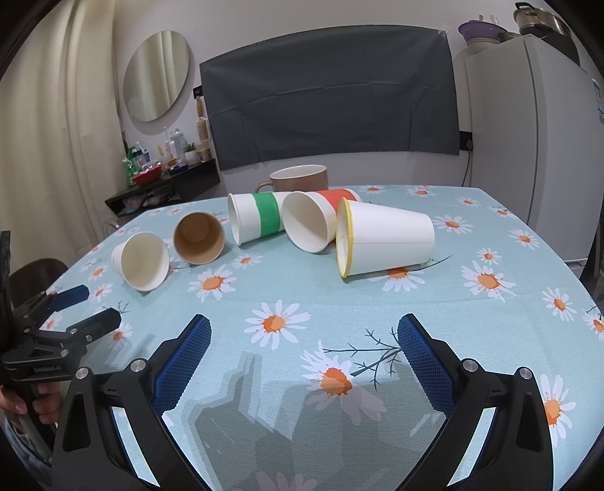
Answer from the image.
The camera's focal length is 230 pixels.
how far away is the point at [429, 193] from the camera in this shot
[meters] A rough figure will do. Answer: 0.41 meters
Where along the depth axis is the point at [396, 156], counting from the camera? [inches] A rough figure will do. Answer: 35 inches
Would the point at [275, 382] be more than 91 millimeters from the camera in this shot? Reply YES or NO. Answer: YES
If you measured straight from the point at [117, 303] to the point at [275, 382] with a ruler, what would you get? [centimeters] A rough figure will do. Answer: 25 centimeters
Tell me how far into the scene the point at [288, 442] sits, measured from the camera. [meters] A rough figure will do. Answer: 0.10 meters
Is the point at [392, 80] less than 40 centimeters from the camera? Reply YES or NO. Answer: NO
